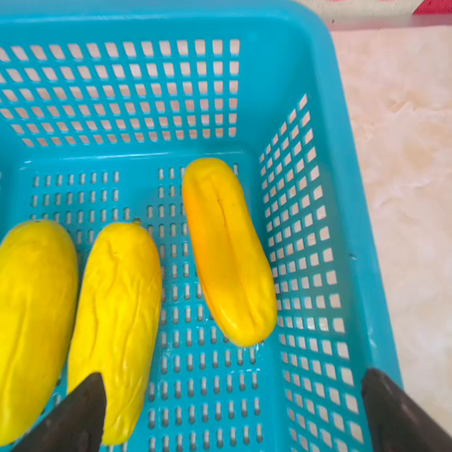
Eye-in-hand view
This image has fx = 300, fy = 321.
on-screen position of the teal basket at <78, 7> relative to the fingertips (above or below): above
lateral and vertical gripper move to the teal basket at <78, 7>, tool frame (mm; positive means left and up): 82, 109
